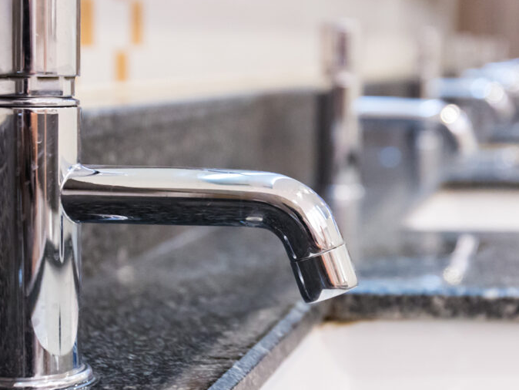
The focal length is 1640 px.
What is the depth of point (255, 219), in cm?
66.8
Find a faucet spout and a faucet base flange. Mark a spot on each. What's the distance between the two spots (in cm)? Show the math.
Faucet spout: pixel (220, 210), depth ≈ 66.7 cm
Faucet base flange: pixel (38, 382), depth ≈ 67.8 cm
Gap in the image plane ≈ 10.4 cm
Depth gap = 67.8 − 66.7 = 1.1 cm
Distance = √(gap in the image plane² + depth gap²) = √(10.4² + 1.1²) = 10.5 cm
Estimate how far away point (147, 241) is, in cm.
91.1
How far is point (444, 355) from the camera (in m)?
0.815
